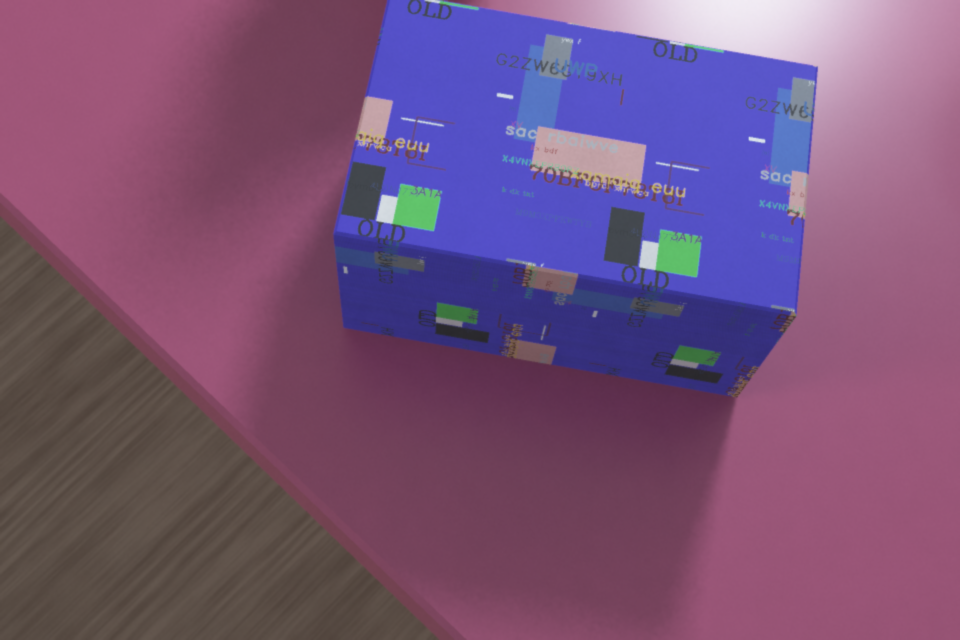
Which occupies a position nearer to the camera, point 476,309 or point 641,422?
point 476,309

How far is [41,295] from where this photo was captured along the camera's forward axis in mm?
1349

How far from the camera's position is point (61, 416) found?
4.280 feet

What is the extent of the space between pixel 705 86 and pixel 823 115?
94mm

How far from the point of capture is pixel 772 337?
0.36m

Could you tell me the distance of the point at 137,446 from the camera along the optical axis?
1.30m

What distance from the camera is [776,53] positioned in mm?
459

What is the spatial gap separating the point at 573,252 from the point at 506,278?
20 mm

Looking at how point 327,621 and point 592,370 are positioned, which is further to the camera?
point 327,621

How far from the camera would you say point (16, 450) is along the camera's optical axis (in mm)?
1290

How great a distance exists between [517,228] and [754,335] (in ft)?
0.23

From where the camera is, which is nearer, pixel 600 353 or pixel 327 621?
pixel 600 353

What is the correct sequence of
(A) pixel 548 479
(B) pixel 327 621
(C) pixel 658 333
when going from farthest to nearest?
(B) pixel 327 621
(A) pixel 548 479
(C) pixel 658 333

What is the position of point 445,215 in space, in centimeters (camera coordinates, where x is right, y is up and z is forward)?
(-0.9, 2.7, 35.4)

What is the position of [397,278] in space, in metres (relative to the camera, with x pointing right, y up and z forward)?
(-0.023, 0.011, 0.371)

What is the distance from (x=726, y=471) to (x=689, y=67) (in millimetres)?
119

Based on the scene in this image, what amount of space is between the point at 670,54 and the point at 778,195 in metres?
0.05

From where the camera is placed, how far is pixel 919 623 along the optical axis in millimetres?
390

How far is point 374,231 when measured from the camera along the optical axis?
35.2cm

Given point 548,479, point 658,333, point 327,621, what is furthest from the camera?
point 327,621

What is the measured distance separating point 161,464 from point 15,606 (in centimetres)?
18.1

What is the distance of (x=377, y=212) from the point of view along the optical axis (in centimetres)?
35.4

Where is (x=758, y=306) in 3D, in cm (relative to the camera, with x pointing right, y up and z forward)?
(7.2, 0.3, 35.0)
